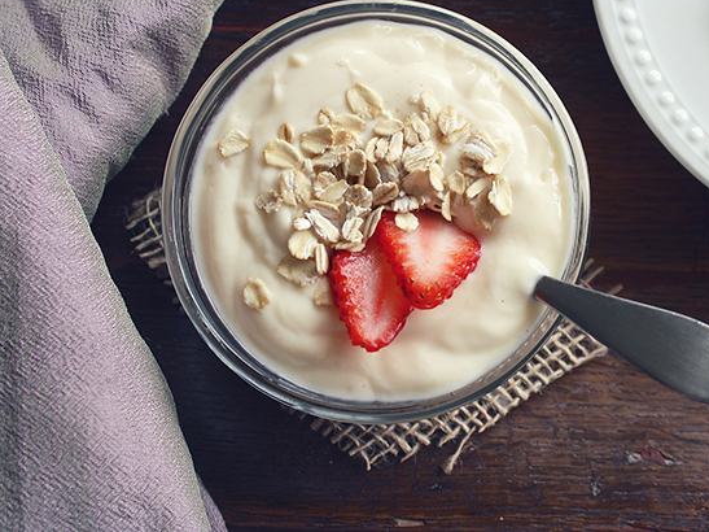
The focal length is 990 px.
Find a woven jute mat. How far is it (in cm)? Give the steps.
Location: (433, 427)
Endpoints: (138, 252), (526, 400)
Size in pixels = √((526 - 138)² + (400 - 252)²) = 415 px
Physical size ≈ 13.9 cm
Depth = focal length × physical size / size in pixels = 990 × 13.9 / 415 = 33.2 cm
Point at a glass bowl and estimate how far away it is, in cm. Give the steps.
Location: (185, 229)
Endpoints: (228, 365), (485, 30)
Size in pixels = √((485 - 228)² + (365 - 30)²) = 422 px
Physical size ≈ 12.6 cm
Depth = focal length × physical size / size in pixels = 990 × 12.6 / 422 = 29.6 cm
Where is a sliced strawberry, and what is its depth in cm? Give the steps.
Location: (368, 297)
Endpoints: (346, 251), (385, 345)
Size in pixels = √((385 - 346)² + (345 - 251)²) = 102 px
Physical size ≈ 2.8 cm
Depth = focal length × physical size / size in pixels = 990 × 2.8 / 102 = 27.2 cm
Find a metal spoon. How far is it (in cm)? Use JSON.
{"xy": [656, 341], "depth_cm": 25.4}
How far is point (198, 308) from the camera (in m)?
0.29
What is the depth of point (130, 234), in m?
0.33
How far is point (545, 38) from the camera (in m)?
0.33
